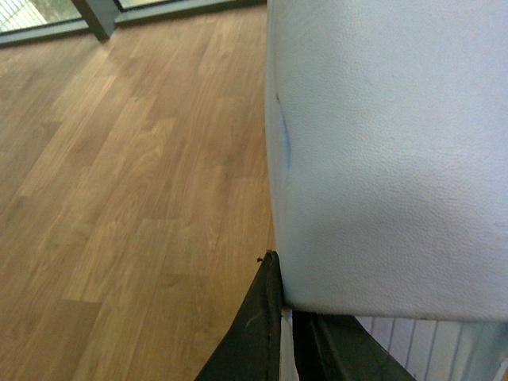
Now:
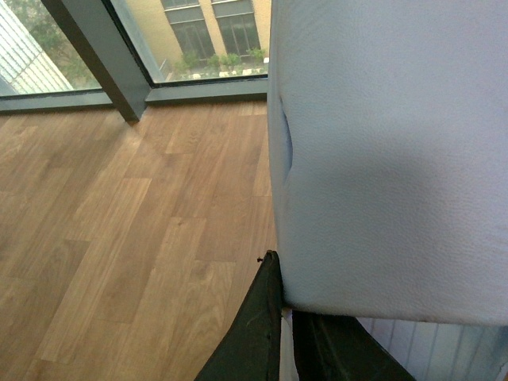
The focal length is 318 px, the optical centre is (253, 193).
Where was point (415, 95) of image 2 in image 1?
moved
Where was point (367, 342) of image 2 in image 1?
on the gripper
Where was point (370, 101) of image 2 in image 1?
moved
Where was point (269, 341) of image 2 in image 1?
on the gripper
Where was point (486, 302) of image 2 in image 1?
on the gripper
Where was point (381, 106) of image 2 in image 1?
moved
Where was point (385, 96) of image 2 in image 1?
moved
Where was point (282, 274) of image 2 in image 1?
on the gripper
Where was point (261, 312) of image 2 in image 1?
on the gripper
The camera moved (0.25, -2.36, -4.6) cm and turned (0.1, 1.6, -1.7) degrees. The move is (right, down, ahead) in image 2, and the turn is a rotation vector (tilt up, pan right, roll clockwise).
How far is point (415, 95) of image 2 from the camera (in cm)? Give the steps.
In image 1: it moved, so can't triangulate
Depth by eye ≈ 6.7 cm
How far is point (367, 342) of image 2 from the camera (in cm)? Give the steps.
In image 1: it moves with the camera, so can't triangulate
Depth by eye ≈ 6.2 cm
